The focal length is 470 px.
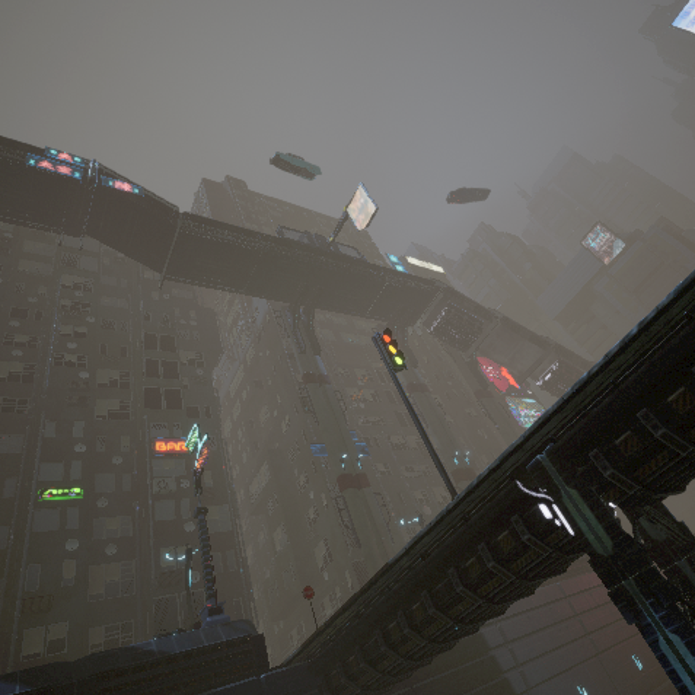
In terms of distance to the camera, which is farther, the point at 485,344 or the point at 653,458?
the point at 485,344

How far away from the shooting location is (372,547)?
2791 centimetres

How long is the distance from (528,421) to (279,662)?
126ft

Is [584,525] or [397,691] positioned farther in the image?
[397,691]

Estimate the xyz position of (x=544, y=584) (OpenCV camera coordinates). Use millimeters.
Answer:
(11294, 13481, 26464)

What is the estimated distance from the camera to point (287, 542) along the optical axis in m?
37.5

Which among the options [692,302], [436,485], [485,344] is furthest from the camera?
[485,344]

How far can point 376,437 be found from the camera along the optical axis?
45.6m

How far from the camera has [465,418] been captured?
52587 mm

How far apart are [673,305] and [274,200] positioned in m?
72.6

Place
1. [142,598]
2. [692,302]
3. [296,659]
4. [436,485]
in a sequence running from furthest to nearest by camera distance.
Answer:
1. [436,485]
2. [142,598]
3. [296,659]
4. [692,302]

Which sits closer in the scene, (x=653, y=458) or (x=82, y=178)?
(x=653, y=458)

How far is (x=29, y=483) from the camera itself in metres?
27.5

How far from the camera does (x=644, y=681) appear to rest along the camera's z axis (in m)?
24.5

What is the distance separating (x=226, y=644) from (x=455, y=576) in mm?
9957

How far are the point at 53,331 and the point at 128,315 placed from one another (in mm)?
7955

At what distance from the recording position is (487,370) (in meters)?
64.2

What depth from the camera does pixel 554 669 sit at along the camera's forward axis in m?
22.2

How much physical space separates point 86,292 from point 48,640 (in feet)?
85.0

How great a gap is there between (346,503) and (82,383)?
64.4ft

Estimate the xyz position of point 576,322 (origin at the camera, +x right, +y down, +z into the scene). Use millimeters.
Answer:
(39194, -4381, 77107)

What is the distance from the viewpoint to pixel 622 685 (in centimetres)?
2365

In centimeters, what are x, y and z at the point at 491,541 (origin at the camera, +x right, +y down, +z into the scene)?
(371, 491, 1187)
